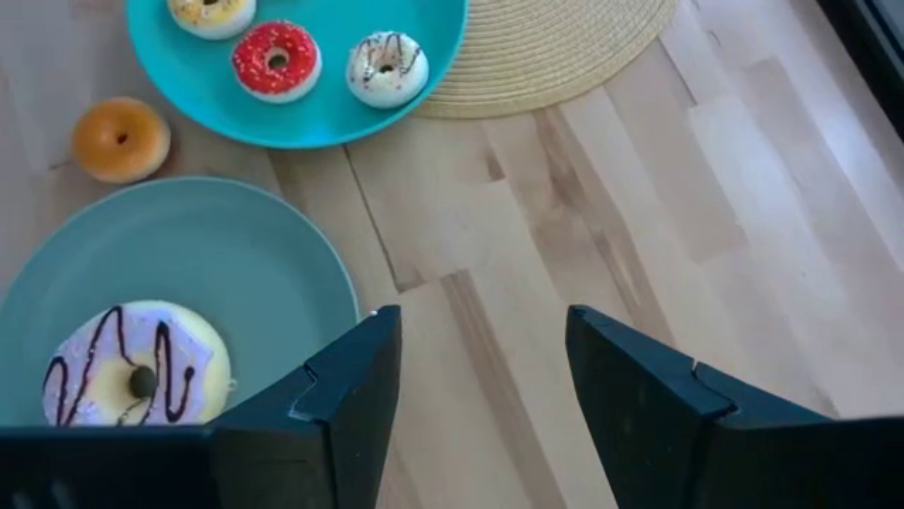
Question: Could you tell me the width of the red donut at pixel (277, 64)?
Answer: About 5.0 centimetres.

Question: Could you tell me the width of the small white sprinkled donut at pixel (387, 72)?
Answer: About 4.8 centimetres.

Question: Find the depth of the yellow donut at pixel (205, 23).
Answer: About 27.2 centimetres.

